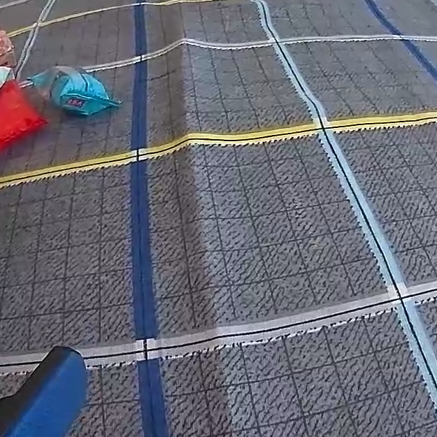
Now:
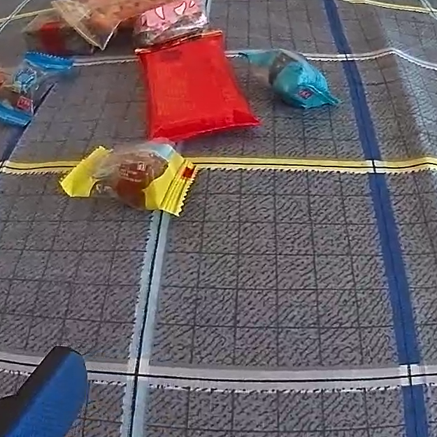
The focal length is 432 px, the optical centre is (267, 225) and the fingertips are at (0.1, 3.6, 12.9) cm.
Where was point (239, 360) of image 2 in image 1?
[0, 348]
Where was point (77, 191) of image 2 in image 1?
out of view
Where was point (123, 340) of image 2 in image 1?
out of view
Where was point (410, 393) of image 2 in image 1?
[145, 368]
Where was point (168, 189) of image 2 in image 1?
out of view
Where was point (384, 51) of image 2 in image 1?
[175, 43]
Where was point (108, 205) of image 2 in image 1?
out of view
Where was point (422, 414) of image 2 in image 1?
[158, 388]
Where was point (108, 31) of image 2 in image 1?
out of view
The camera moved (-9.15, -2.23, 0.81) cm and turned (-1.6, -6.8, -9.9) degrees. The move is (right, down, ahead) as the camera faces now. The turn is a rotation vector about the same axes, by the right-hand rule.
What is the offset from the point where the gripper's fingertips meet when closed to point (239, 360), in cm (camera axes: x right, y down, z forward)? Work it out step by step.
In image 1: (0, 348)
Lens distortion: too large to triangulate
Depth by eye ≈ 15.9 cm
Right of the camera ≈ -1.1 cm
Down from the camera ≈ 5.2 cm
From the fingertips = (right, down, depth) - fingertips = (-1.1, 5.2, 15.9) - (0.1, 3.6, 12.9) = (-1.2, 1.6, 3.0) cm
If I closed now, would that point be between the fingertips? no
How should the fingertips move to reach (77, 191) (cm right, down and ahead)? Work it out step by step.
In image 1: out of view, so can't triangulate
Depth by eye ≈ 18.9 cm
Right of the camera ≈ -8.9 cm
Down from the camera ≈ -1.6 cm
From the fingertips = (right, down, depth) - fingertips = (-8.9, -1.6, 18.9) - (0.1, 3.6, 12.9) = (-9.0, -5.2, 6.0) cm
If I closed now, would that point be between the fingertips? no
